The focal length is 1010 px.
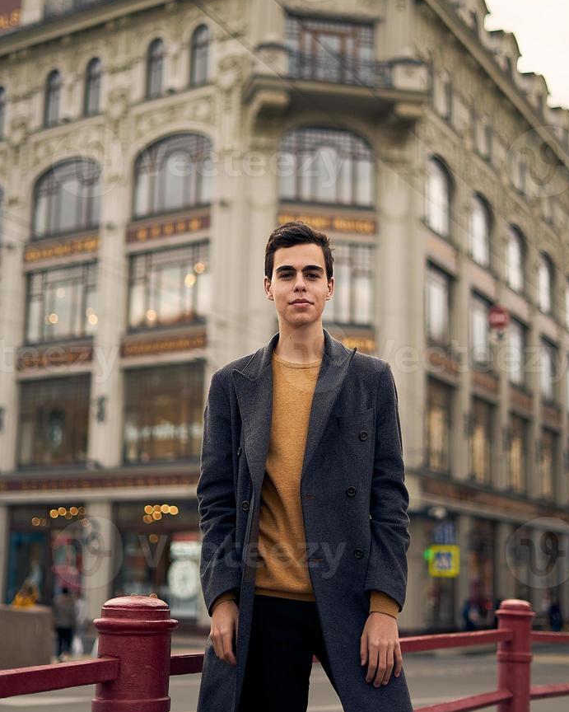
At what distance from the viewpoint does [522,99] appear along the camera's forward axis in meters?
38.0

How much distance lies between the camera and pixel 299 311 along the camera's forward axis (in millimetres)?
3193

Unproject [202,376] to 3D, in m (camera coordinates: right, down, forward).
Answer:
(-2.28, 0.57, 28.16)

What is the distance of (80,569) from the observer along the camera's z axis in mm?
28848

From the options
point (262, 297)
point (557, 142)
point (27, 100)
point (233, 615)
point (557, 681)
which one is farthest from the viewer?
point (557, 142)

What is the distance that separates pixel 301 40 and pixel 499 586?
18.6 meters

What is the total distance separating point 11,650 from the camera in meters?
15.0

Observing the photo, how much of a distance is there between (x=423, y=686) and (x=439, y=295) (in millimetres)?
18006

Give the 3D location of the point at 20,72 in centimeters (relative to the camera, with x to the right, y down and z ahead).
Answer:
(-882, -950, 3391)

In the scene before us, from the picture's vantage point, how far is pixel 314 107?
28744mm

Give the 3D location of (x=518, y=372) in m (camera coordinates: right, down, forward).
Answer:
(8.75, 0.60, 37.56)

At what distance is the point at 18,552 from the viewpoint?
30719 mm

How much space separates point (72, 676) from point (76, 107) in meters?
31.6

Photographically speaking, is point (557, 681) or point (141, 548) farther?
point (141, 548)

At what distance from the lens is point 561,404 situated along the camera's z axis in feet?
138

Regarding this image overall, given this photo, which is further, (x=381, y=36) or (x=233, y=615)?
(x=381, y=36)

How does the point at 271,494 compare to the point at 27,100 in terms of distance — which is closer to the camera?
the point at 271,494

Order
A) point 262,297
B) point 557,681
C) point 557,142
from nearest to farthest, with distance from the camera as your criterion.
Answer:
point 557,681
point 262,297
point 557,142

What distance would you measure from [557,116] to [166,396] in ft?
82.3

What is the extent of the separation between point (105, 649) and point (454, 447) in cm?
2924

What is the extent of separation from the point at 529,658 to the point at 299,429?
120 inches

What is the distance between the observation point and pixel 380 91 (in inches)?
1118

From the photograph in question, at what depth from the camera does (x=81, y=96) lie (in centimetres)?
3244
